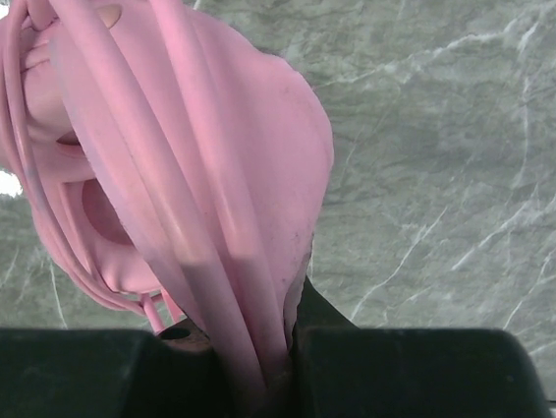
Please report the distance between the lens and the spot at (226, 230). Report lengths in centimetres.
Around 6.9cm.

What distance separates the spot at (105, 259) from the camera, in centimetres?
Around 19.1cm.

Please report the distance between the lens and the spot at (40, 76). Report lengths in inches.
Around 4.8in.

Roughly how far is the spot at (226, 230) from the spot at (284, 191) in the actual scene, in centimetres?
Around 1.7cm.

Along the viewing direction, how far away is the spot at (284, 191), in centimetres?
Around 8.1cm.

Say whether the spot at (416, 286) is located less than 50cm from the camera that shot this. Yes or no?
Yes.

